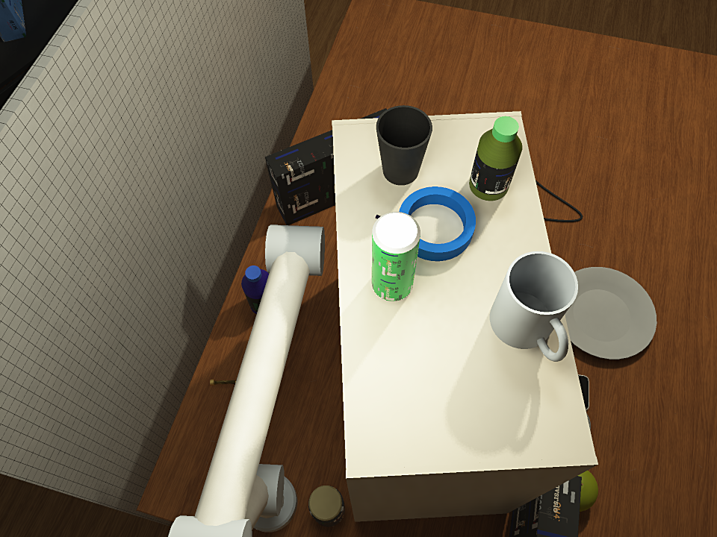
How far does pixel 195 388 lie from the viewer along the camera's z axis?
1258 mm

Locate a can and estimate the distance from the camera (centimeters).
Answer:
(394, 255), 67.3 centimeters

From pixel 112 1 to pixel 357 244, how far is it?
1.911 ft

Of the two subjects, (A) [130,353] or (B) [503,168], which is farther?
(A) [130,353]

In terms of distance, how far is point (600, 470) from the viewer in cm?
117.5

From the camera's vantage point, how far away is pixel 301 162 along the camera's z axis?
4.184ft

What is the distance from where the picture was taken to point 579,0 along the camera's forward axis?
113.52 inches

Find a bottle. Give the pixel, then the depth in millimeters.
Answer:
(496,159), 775 millimeters

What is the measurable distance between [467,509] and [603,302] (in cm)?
55.3

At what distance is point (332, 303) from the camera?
1.34m

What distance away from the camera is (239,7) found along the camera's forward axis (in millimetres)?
1462

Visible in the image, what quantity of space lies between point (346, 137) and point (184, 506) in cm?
74.5

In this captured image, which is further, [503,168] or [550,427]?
[503,168]

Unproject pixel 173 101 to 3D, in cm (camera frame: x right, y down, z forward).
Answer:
(-37.6, -34.1, 126.7)

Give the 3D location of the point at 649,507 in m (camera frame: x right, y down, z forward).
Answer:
(0.534, 0.440, 1.143)

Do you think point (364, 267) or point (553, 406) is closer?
point (553, 406)

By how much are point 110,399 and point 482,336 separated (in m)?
0.89

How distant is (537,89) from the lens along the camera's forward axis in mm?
1608

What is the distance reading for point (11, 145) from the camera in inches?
33.77
